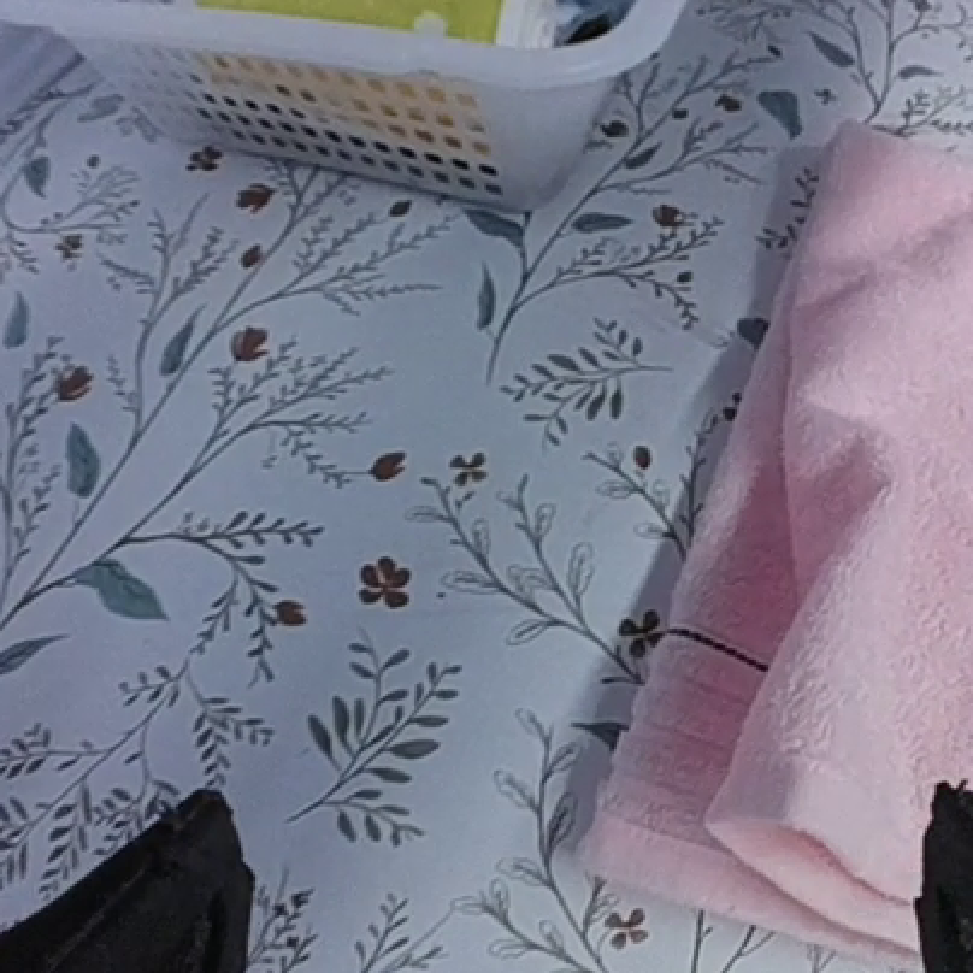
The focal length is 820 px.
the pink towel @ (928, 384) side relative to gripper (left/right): Right.
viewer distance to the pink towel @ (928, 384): 25.6 centimetres.
